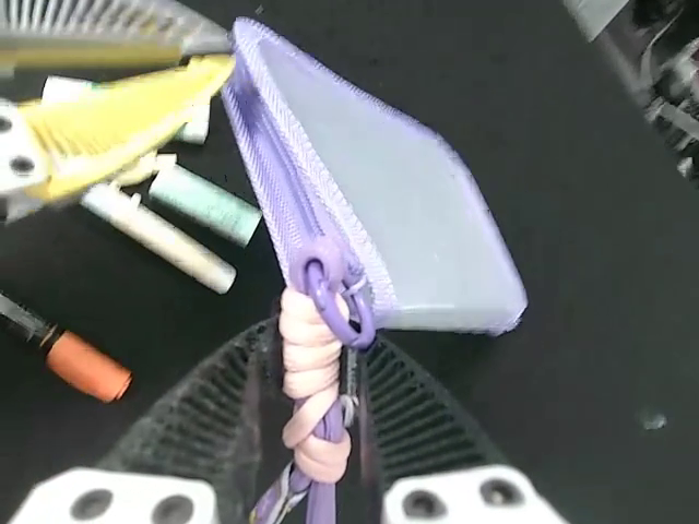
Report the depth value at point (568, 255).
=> 35.8 cm
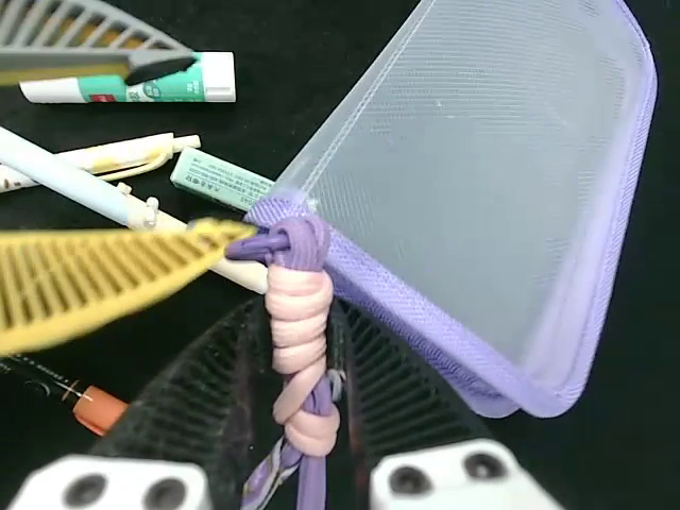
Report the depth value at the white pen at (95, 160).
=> 19.8 cm
